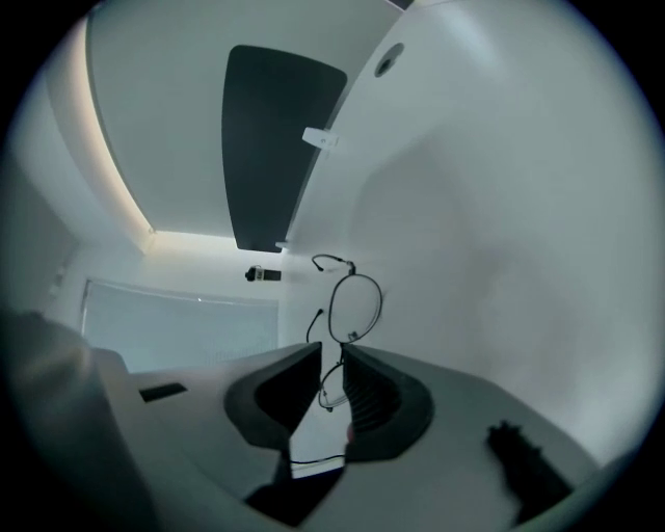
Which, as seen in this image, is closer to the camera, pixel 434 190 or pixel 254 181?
pixel 434 190

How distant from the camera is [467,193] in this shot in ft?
0.233

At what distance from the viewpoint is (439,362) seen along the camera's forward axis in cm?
7.9

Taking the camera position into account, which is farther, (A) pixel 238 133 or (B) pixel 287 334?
(B) pixel 287 334

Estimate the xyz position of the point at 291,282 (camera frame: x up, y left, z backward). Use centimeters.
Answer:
(-5.7, 15.0, -53.7)

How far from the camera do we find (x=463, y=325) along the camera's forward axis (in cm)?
7.0

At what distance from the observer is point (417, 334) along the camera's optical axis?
0.319 feet

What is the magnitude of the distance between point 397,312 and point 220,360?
1114 millimetres

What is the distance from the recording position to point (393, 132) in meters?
0.126

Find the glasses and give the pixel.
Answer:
(356, 308)

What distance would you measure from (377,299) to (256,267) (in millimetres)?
934

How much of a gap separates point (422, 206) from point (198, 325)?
1201 millimetres

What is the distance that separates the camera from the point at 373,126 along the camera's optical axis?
0.156m

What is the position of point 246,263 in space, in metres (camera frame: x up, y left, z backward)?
(0.017, 0.600, -0.993)

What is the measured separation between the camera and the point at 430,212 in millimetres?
95

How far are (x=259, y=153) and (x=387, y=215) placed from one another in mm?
397

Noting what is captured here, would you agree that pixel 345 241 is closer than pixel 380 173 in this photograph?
No

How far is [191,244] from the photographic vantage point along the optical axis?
2.823 ft
